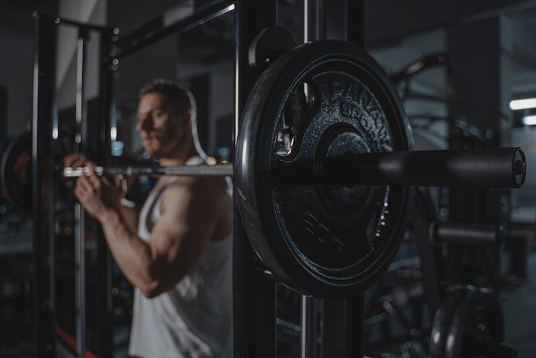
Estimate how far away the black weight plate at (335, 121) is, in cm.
59.3
